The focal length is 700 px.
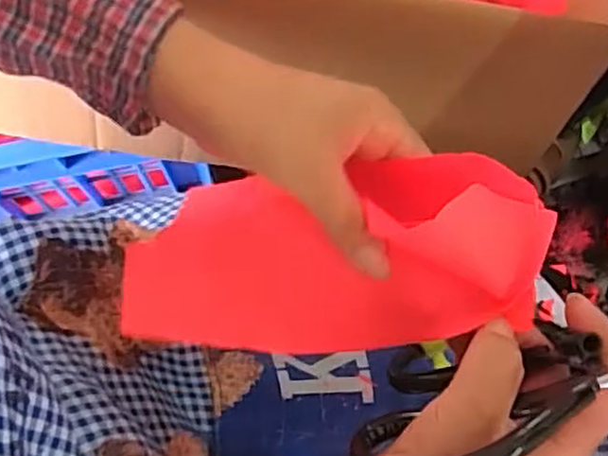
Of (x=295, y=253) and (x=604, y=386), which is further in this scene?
(x=295, y=253)

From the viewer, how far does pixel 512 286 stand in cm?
31.0

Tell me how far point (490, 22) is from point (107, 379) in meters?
0.323

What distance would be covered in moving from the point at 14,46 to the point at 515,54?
303mm

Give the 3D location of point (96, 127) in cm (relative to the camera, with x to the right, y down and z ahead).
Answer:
(-15.0, -7.3, 51.7)

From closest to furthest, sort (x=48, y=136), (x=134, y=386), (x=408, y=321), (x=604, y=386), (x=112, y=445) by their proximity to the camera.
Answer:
(x=604, y=386), (x=408, y=321), (x=112, y=445), (x=134, y=386), (x=48, y=136)

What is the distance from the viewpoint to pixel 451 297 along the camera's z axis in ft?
1.053

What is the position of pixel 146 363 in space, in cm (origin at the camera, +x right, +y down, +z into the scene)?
(-10.5, 9.0, 47.1)

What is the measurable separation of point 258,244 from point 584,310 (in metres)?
0.155

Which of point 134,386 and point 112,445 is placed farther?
point 134,386

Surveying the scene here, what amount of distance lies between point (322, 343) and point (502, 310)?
86mm

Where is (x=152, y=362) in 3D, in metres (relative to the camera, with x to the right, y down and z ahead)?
(-0.100, 0.090, 0.471)

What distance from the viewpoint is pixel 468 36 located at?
445mm

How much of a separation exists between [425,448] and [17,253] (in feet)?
0.891

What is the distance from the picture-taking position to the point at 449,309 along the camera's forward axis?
1.055ft

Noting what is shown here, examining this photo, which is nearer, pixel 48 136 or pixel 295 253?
pixel 295 253

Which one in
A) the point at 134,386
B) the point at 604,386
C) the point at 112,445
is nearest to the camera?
the point at 604,386

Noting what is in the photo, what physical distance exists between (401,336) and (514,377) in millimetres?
68

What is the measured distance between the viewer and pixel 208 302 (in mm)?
345

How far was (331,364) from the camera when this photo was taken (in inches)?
18.08

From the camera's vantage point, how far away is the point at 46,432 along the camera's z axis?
0.968 ft

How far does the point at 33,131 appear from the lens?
52.1 centimetres

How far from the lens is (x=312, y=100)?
310mm
